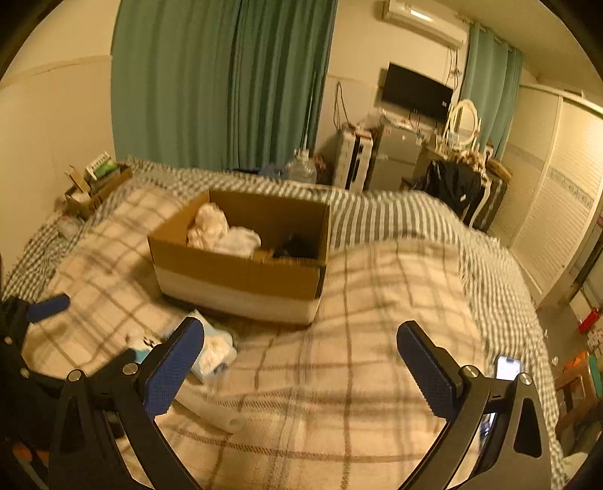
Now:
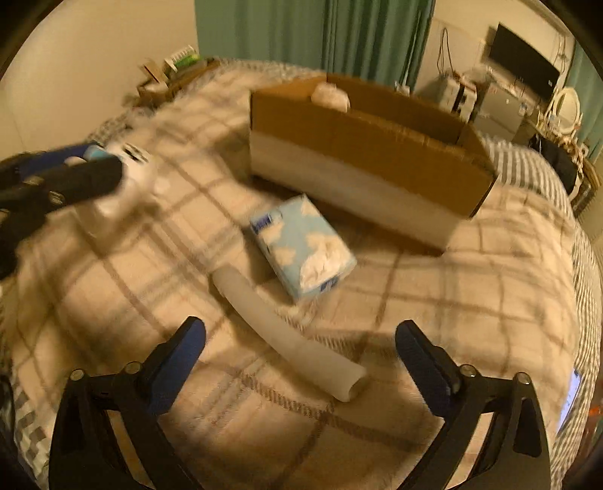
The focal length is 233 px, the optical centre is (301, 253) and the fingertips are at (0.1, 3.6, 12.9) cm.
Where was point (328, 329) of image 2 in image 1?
[226, 396]
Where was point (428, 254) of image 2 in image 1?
[297, 329]
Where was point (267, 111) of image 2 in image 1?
[160, 252]
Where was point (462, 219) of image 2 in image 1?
[311, 301]
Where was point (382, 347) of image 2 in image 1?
[253, 401]
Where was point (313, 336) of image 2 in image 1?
[216, 401]
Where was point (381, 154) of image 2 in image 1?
[237, 276]
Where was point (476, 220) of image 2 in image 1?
[343, 288]
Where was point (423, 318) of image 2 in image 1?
[286, 378]
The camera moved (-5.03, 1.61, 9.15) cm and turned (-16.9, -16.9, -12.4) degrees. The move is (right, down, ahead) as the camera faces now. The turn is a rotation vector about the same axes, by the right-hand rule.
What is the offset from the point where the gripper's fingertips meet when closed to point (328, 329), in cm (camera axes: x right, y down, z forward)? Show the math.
Match in image 1: (226, 396)
Lens distortion: too large to triangulate
Depth ≈ 14.1 cm
Right of the camera ≈ 1.7 cm
Down from the camera ≈ 4.8 cm
Offset = (right, down, depth) - fingertips = (1.7, 4.8, 14.1) - (0.1, 3.6, 12.9) = (1.6, 1.2, 1.2) cm
Between the fingers? maybe
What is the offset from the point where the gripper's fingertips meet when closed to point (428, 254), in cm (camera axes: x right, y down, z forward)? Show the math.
Match in image 1: (297, 329)
Lens distortion: too large to triangulate
Depth ≈ 19.4 cm
Right of the camera ≈ 11.8 cm
Down from the camera ≈ 0.1 cm
Offset = (right, down, depth) - fingertips = (11.8, 0.1, 19.4) - (0.1, 3.6, 12.9) = (11.7, -3.5, 6.5) cm
Between the fingers? no
